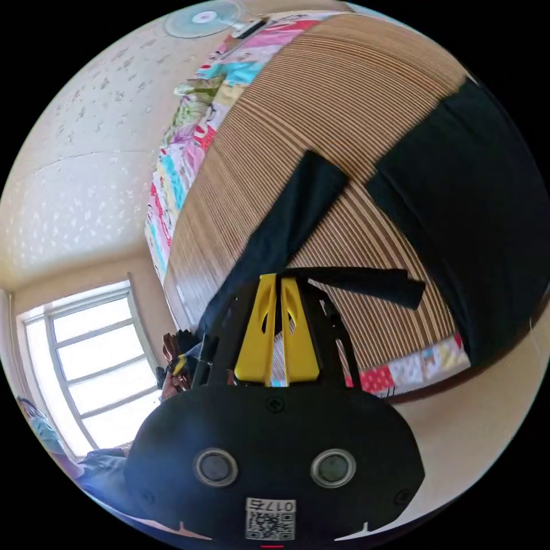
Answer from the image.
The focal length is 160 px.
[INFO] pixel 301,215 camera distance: 11 in
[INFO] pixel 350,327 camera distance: 11 in
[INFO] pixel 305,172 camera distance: 10 in
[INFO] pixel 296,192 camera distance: 11 in
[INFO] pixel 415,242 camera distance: 7 in
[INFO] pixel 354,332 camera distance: 10 in
